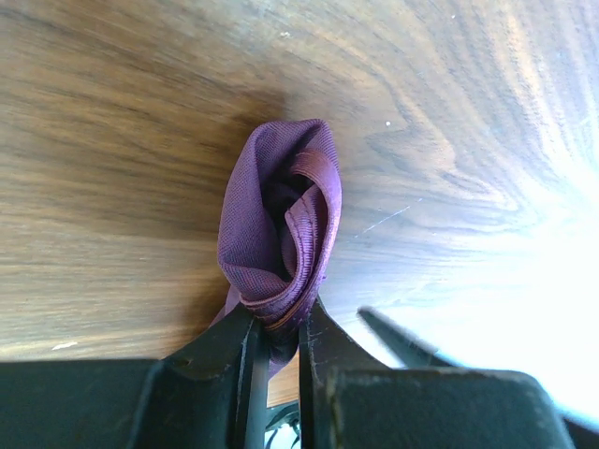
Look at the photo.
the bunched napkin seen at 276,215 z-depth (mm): 120
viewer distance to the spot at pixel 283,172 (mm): 117
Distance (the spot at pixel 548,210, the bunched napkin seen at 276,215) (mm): 261
